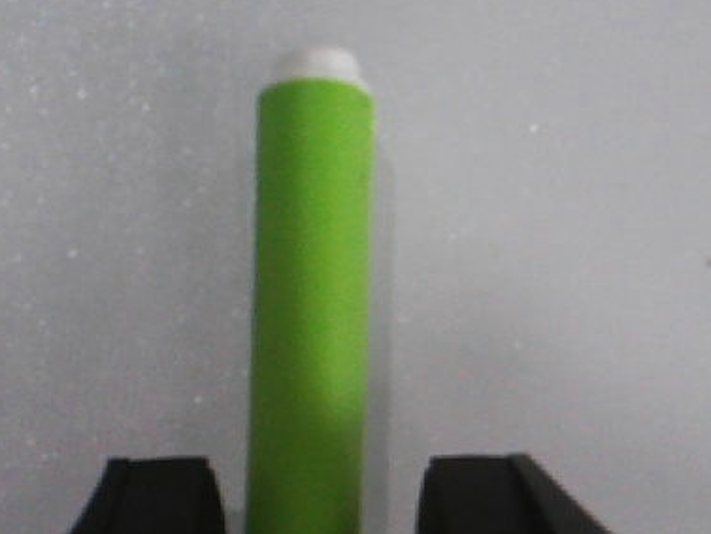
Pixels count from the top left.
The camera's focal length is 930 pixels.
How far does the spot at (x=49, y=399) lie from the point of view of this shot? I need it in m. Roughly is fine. 0.14 m.
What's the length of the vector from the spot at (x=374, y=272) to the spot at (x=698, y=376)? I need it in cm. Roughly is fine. 5 cm.
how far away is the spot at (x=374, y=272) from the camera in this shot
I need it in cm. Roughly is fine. 14 cm.
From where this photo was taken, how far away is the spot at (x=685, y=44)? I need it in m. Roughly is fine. 0.15 m.
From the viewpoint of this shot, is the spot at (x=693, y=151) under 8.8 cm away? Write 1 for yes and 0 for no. 0
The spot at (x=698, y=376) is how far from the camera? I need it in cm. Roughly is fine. 14 cm.
